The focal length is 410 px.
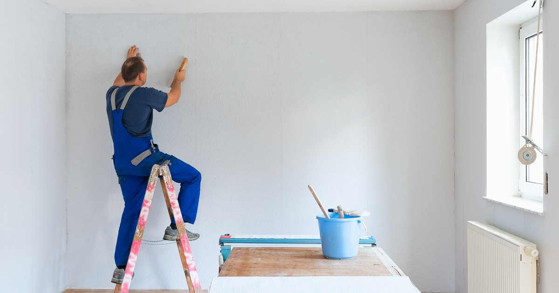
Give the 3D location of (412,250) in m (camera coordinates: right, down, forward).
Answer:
(1.12, 0.87, 3.40)

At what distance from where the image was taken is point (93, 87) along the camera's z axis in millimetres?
3449

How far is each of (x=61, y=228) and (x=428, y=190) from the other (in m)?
3.08

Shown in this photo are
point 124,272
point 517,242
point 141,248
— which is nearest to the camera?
point 517,242

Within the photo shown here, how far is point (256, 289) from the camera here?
1.42 meters

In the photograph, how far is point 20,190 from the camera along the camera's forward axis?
2.88 meters

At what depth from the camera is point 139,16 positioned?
11.2ft

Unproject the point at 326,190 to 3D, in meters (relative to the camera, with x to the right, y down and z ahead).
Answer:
(0.39, 0.37, 3.41)

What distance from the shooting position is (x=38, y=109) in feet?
10.2

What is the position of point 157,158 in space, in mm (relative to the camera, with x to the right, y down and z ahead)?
(-869, 88, 2898)

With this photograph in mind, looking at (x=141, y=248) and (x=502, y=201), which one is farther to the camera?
(x=141, y=248)

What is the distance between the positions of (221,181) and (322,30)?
1527 mm

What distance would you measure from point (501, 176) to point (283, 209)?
1.66 metres

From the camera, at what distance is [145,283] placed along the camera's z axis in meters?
3.42

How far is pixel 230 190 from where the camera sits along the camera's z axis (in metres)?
3.43

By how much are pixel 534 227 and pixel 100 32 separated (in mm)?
3465

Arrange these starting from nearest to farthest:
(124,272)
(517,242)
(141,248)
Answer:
(517,242) < (124,272) < (141,248)

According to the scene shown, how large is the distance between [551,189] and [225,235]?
1.79m

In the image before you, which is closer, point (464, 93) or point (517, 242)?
point (517, 242)

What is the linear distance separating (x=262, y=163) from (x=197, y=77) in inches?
35.6

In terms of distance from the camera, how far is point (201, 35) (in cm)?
342

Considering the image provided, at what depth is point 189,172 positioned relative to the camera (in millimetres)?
2998
